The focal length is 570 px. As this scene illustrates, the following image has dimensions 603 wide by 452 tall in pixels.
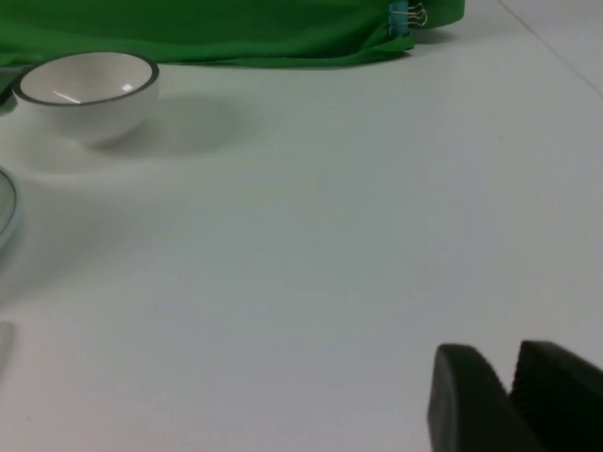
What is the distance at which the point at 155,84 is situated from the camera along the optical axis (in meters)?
0.43

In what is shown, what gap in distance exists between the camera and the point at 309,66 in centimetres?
59.8

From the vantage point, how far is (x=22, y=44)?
1.872 ft

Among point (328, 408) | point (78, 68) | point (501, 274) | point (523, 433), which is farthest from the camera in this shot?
point (78, 68)

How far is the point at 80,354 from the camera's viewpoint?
0.29 metres

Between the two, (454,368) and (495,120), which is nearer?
(454,368)

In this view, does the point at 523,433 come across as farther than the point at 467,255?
No

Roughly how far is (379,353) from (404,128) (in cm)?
25.2

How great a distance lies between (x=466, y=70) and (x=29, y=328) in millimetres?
484

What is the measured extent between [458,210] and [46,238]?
11.09 inches

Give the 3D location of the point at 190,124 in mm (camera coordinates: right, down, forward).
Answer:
(-97, -89, 494)

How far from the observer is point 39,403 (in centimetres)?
27.1

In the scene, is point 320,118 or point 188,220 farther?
point 320,118

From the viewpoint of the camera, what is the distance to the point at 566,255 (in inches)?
14.72

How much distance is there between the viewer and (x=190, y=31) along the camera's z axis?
0.58 metres

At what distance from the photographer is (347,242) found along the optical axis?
37.7 centimetres

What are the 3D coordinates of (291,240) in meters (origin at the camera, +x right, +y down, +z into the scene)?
(-0.007, 0.009, 0.377)

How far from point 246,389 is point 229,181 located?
0.19m

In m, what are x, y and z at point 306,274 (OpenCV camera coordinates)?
(0.003, 0.030, 0.350)

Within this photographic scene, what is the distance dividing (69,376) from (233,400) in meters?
0.09

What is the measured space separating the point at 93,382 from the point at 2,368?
4.9cm

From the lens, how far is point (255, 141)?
1.561ft

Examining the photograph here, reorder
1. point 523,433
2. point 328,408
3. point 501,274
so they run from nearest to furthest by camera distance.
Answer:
1. point 523,433
2. point 328,408
3. point 501,274
